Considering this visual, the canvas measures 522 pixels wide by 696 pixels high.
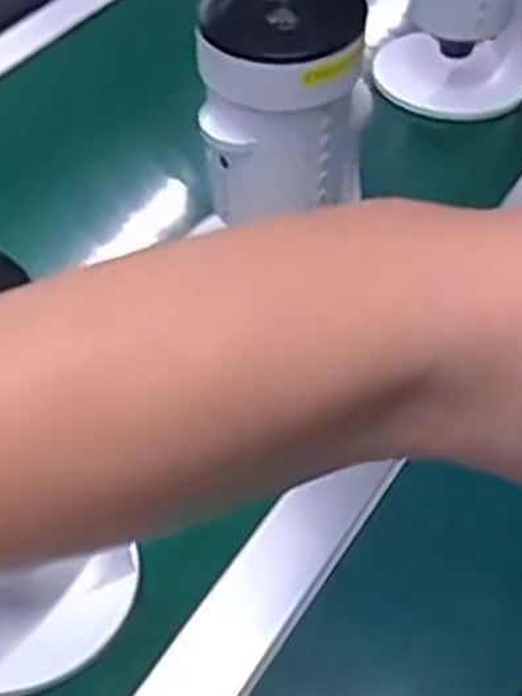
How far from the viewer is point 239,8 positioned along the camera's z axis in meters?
0.50

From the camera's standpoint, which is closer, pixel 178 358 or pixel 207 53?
pixel 178 358

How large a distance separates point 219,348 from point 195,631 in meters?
0.43

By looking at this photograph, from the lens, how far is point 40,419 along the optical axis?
0.19 metres

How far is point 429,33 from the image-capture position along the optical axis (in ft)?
2.47

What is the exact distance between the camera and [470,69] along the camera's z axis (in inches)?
30.18

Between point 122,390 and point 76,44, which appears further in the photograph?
point 76,44

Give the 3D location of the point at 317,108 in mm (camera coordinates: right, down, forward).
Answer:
(28, -121, 497)

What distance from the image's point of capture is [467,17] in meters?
0.70

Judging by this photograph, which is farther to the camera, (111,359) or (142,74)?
(142,74)

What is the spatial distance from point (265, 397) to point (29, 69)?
964 mm

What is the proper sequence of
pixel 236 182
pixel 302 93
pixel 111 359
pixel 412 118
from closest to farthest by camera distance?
pixel 111 359 < pixel 302 93 < pixel 236 182 < pixel 412 118

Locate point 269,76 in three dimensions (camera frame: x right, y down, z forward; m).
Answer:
(0.004, -0.133, 0.481)

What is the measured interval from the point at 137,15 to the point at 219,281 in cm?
88.0

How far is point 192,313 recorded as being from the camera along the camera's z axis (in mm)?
195

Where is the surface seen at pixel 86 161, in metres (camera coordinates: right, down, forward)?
(-0.211, -0.224, 1.164)

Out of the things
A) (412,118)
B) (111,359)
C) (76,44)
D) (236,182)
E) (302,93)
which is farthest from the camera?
(76,44)

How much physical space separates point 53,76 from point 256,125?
642 millimetres

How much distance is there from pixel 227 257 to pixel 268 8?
335mm

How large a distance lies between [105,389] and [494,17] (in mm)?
611

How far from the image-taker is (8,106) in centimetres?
110.7

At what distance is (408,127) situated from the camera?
0.77 m

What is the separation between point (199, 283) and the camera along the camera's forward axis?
0.649ft
